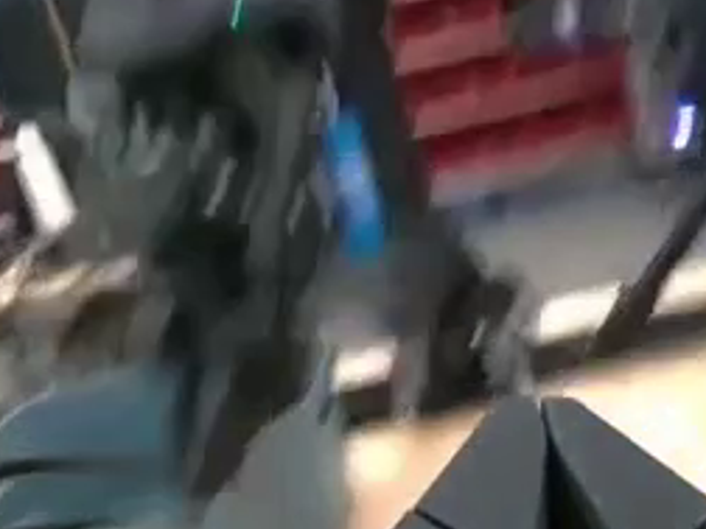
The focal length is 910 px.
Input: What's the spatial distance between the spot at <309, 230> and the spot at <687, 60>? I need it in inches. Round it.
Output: 148
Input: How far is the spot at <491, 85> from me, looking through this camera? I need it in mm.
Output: 3910
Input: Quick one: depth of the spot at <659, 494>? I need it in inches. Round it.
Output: 3
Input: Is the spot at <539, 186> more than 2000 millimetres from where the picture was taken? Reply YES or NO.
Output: YES
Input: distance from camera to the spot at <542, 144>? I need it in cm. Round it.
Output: 394
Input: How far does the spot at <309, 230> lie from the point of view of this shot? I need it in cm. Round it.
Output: 39
